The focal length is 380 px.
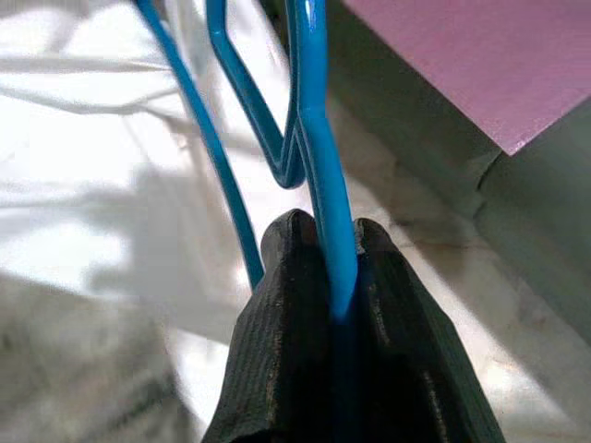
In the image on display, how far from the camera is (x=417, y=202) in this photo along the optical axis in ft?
2.688

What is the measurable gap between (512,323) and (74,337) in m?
0.904

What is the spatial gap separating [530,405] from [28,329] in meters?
1.042

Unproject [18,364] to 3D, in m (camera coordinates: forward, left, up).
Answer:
(0.844, 0.617, -0.328)

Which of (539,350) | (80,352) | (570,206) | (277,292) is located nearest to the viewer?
(277,292)

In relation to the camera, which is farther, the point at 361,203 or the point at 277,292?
the point at 361,203

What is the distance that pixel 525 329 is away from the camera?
0.665 m

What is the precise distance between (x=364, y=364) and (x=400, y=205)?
792mm

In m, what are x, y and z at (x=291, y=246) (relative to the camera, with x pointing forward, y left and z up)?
(0.076, 0.001, -0.006)

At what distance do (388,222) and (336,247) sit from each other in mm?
769

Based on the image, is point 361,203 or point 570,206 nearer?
point 570,206

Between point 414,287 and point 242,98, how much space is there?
0.098 metres

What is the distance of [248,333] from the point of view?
62mm

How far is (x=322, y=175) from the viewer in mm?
75

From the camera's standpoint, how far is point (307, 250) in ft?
0.248

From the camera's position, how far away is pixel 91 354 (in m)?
0.818

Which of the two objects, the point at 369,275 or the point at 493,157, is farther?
the point at 493,157

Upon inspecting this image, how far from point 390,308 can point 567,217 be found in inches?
16.38

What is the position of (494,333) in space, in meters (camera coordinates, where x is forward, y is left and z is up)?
(0.673, -0.361, -0.209)

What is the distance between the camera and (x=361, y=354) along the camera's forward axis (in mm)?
65

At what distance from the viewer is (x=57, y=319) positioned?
2.836ft

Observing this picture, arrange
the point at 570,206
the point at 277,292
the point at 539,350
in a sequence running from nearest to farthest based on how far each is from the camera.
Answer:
the point at 277,292
the point at 570,206
the point at 539,350

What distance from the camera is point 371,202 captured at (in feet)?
2.735
